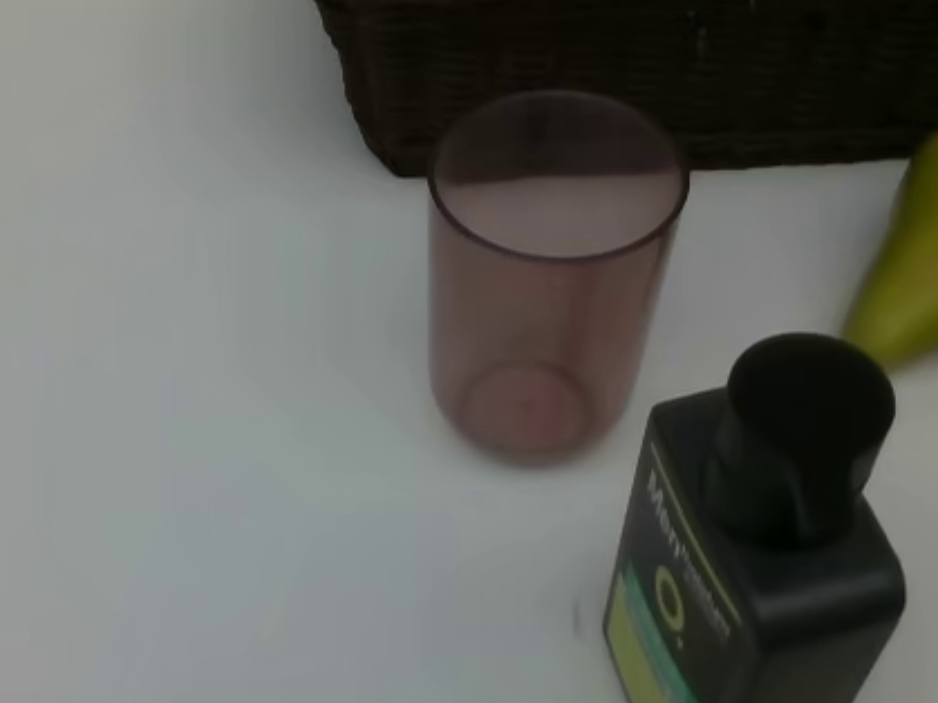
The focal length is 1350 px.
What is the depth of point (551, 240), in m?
0.387
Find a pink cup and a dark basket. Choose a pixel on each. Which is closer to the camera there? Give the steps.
Pink cup: pixel (551, 276), depth ≈ 33.7 cm
Dark basket: pixel (674, 54), depth ≈ 42.7 cm
Compare the depths: 33.7 < 42.7
Answer: pink cup
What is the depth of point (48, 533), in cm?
40.0
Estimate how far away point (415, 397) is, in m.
0.431
